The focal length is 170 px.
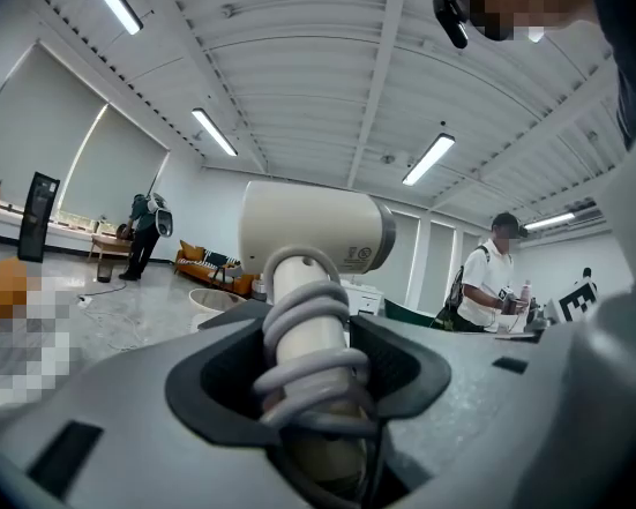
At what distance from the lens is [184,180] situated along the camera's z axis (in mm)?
3193

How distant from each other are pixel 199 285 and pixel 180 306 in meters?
1.08

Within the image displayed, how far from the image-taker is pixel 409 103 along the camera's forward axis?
1.35 m

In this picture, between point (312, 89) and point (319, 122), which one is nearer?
point (312, 89)

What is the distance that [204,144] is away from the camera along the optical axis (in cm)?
289.2

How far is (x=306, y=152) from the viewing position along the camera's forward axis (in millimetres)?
2800

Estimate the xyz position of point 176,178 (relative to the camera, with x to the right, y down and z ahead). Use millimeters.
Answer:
(-3192, -1648, 2963)

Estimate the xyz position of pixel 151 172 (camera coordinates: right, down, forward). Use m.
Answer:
(-3.369, -1.579, 2.400)

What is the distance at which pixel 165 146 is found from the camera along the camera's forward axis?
236.4cm

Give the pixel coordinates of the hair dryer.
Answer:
(314, 231)

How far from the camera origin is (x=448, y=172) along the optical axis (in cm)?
233.7

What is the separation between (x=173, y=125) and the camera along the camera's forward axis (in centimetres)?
220.0

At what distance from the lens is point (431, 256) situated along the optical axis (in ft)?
12.04

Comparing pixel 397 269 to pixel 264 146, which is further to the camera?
pixel 397 269

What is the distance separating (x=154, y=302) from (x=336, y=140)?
337.3 cm

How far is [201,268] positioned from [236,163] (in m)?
2.54

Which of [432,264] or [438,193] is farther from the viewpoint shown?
[432,264]

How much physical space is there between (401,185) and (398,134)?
146.4cm
